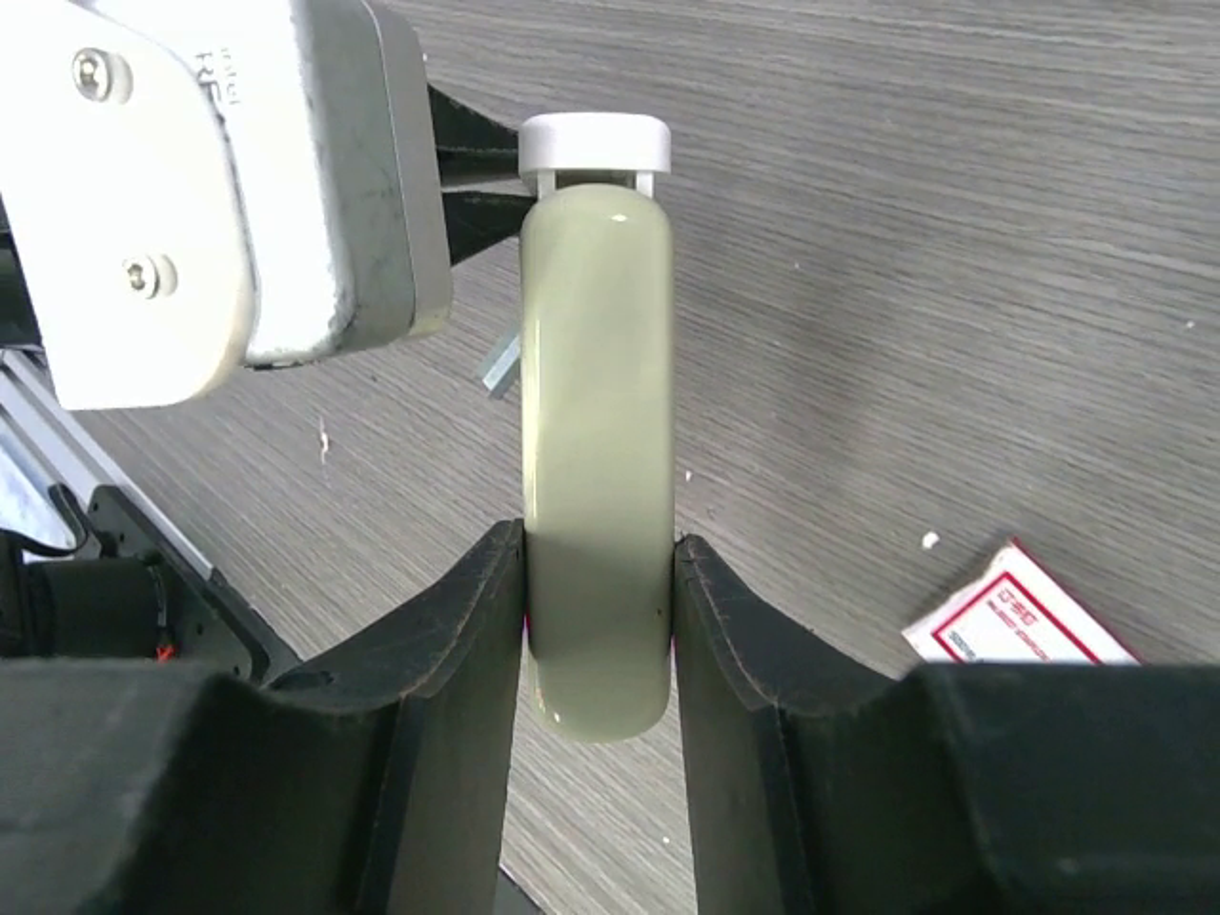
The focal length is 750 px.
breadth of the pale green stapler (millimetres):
27
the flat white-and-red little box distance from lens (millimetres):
193
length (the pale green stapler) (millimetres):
113
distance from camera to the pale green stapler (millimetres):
132
